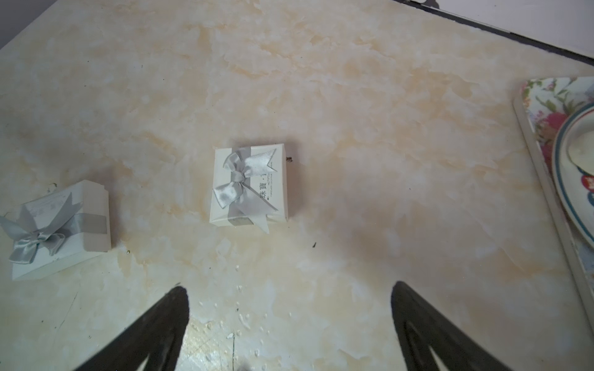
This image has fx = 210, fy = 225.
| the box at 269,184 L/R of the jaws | left |
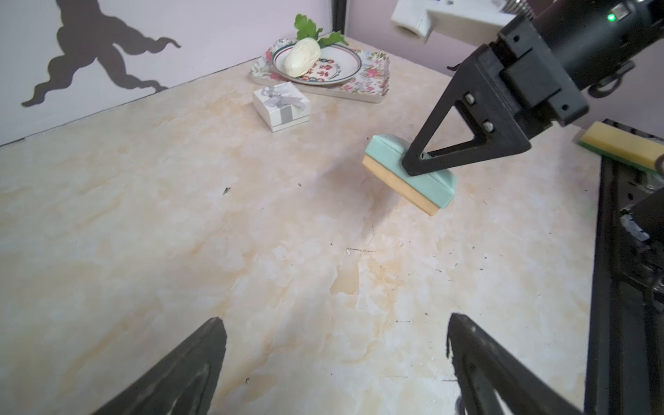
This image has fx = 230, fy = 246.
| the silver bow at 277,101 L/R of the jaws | left |
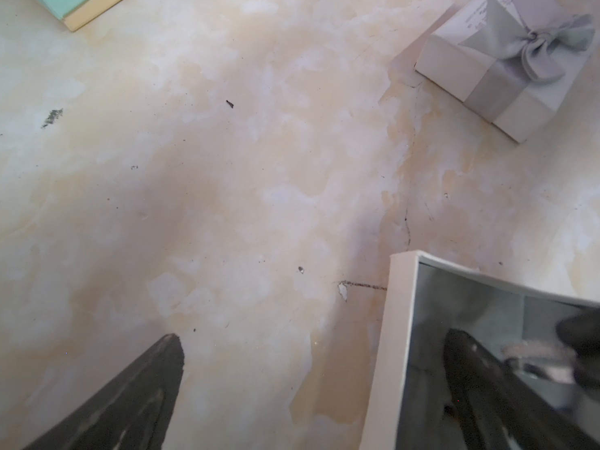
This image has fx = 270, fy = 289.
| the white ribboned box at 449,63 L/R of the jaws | right |
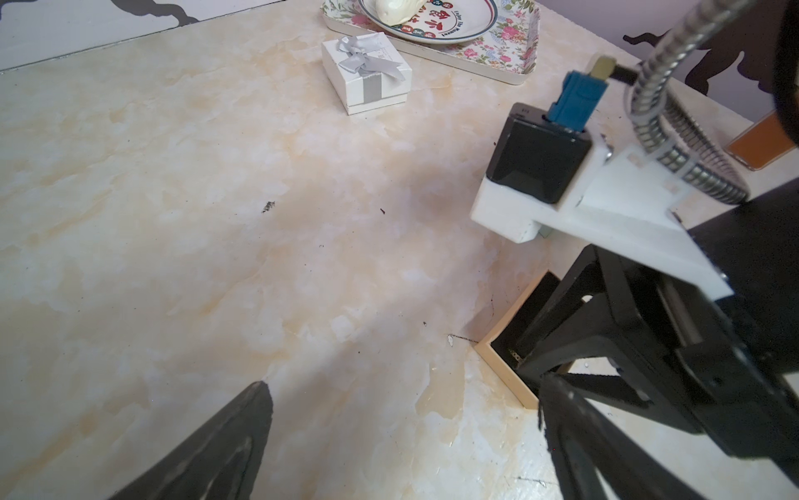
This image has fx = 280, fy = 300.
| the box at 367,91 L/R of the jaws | left |
